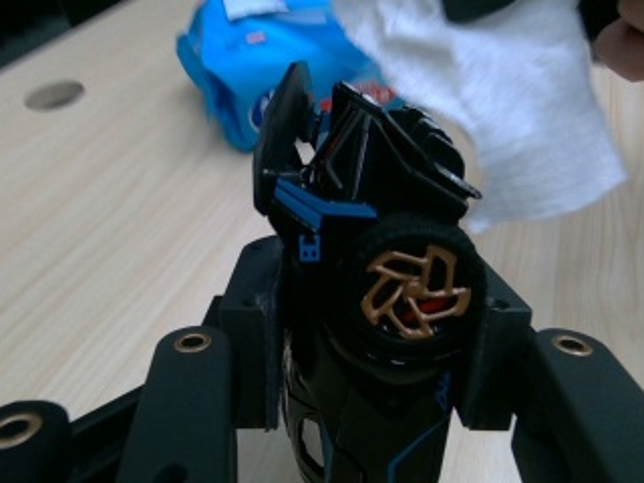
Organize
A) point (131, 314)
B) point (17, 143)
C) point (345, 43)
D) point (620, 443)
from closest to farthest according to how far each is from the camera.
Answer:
point (620, 443)
point (131, 314)
point (345, 43)
point (17, 143)

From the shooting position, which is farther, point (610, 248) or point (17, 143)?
point (17, 143)

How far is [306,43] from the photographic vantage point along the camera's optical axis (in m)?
0.279

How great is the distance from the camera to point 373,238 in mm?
74

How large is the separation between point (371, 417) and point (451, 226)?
0.132ft

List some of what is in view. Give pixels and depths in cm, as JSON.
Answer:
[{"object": "black toy car", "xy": [373, 250], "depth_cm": 7.4}]

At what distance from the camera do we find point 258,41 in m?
0.275

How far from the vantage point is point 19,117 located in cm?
35.3

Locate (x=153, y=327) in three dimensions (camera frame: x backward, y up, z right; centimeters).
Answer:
(-22.0, -4.3, -8.5)

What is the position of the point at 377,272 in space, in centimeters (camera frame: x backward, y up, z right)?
(-7.6, -0.5, 0.9)

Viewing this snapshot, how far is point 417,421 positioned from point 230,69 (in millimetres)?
241

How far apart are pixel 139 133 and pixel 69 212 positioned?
8.7cm

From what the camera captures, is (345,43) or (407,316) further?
(345,43)

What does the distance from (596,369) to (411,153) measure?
0.045 metres

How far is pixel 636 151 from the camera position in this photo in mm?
301

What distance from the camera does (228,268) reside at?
243 mm

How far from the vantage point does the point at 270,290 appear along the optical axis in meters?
0.080

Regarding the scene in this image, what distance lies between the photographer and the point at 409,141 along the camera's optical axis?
8.0cm
